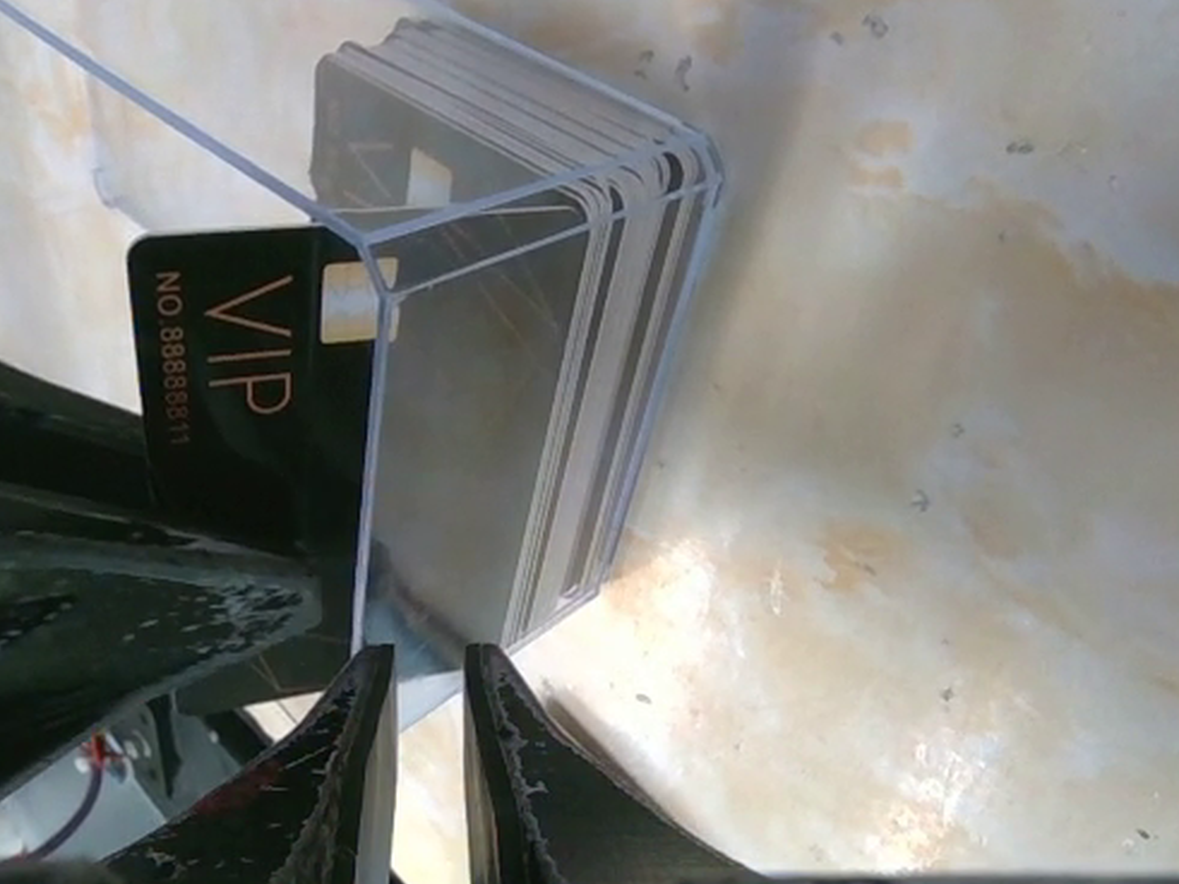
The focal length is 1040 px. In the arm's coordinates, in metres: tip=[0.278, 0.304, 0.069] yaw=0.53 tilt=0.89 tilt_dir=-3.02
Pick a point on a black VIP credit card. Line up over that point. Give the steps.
Black VIP credit card: at (255, 390)
Where the gripper would land: (668, 528)
Offset right in the picture ≈ -0.016 m
Offset up in the picture ≈ 0.043 m
Picture right, in the arm's axes = (cos(yaw), sin(yaw)) = (cos(0.53), sin(0.53)) = (0.863, 0.506)
Picture up, in the arm's axes = (-sin(yaw), cos(yaw)) = (-0.506, 0.863)
Move = offset right * picture right + offset up * picture up = -0.016 * (0.863, 0.506) + 0.043 * (-0.506, 0.863) = (-0.036, 0.029) m
Goal = tip + move = (0.278, 0.304) + (-0.036, 0.029) = (0.242, 0.333) m
Length of the move = sqrt((-0.036)^2 + 0.029^2) = 0.046 m
Already lined up (within 0.02 m)? 0.046 >= 0.02, so no
